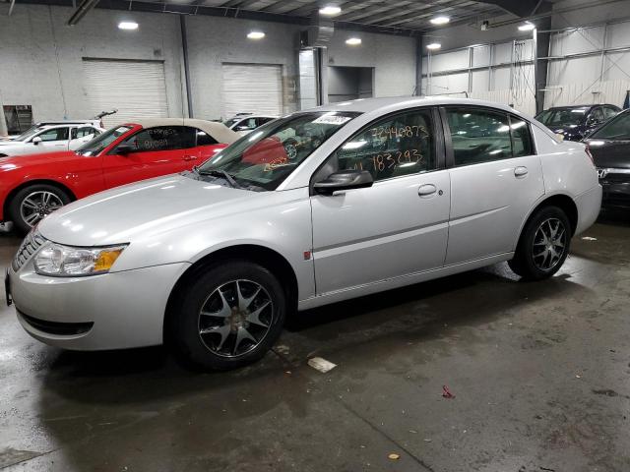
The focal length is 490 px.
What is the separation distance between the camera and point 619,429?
7.52 feet

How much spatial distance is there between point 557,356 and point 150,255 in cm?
243

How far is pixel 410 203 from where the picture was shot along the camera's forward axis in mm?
3248

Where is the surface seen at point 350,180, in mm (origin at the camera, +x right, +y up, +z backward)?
(210, 324, -2885)

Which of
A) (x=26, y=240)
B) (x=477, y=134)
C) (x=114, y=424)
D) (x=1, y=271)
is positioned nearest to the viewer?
(x=114, y=424)

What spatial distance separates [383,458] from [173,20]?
17.7 metres

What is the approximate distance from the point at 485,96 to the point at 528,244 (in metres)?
18.5

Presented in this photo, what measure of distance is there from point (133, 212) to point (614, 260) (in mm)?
4456

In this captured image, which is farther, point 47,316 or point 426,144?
point 426,144

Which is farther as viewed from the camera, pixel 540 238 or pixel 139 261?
pixel 540 238

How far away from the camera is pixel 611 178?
595 centimetres

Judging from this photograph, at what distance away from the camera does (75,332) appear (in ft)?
8.45

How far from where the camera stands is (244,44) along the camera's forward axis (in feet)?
60.2

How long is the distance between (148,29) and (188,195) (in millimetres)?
15771

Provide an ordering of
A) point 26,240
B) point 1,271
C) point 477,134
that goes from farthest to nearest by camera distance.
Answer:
point 1,271 > point 477,134 > point 26,240

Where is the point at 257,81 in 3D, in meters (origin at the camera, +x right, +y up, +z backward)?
(-2.21, 5.95, -18.98)

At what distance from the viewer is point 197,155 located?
6676 mm

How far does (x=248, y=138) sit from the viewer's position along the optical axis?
12.8 feet

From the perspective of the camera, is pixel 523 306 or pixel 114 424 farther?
pixel 523 306

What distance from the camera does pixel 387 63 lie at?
73.3 ft

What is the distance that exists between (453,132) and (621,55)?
16.7 metres

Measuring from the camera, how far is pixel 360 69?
25406 mm

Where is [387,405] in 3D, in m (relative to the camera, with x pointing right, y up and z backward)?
(0.37, -0.86, -2.52)
